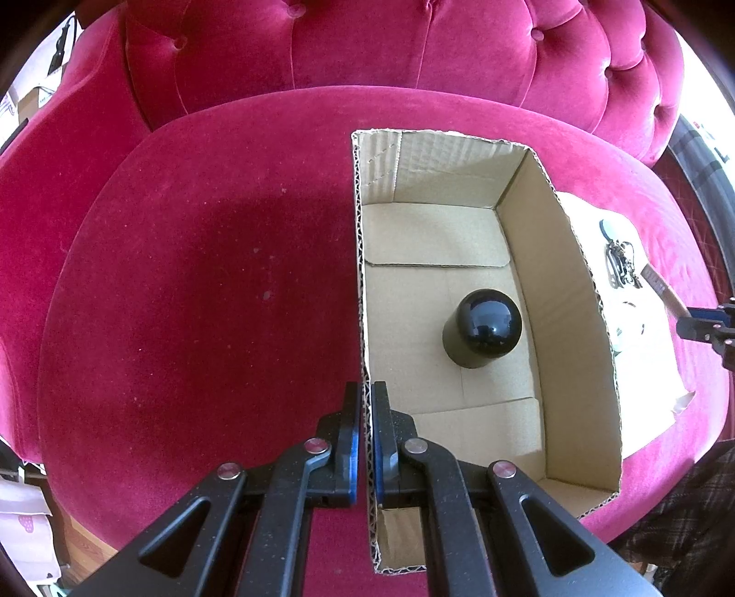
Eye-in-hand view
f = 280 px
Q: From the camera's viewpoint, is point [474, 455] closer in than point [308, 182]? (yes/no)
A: Yes
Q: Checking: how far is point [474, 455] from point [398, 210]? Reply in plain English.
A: About 172mm, straight-line.
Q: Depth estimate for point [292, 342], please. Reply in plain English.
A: That's 166mm.
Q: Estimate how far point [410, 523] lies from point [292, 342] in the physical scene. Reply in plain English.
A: Straight line: 127mm.
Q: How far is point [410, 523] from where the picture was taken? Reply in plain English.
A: 125mm, roughly.
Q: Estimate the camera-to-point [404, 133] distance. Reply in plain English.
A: That's 140mm.
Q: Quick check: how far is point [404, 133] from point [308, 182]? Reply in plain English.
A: Straight line: 102mm.
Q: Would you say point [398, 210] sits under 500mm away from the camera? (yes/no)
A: Yes
